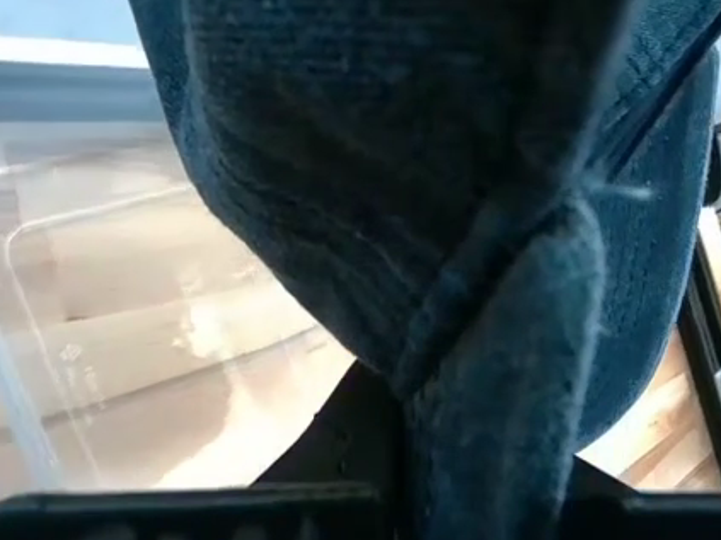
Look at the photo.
Query: Which is closer to where the photo was taken from, the spot at pixel (60, 467) or the spot at pixel (510, 290)?
Result: The spot at pixel (510, 290).
Query: Which is closer to where the photo was taken from, the spot at pixel (239, 150) or the spot at pixel (554, 75)?
Result: The spot at pixel (554, 75).
Query: I want to know how far the blue fabric at pixel (491, 225) is from the camera. (Unit: mm)
Result: 69 mm.
Query: Judging from the image, how far is the blue fabric at pixel (491, 225) from the spot at pixel (510, 290), in mm?
Result: 9 mm.
Query: How far back from the lens is the spot at pixel (391, 314), in mm?
Result: 81 mm.
Query: Find the depth of the spot at pixel (268, 67). (Unit: mm)
Result: 76 mm.
Query: The spot at pixel (495, 353) is less than 150 mm from camera, true?
Result: Yes.
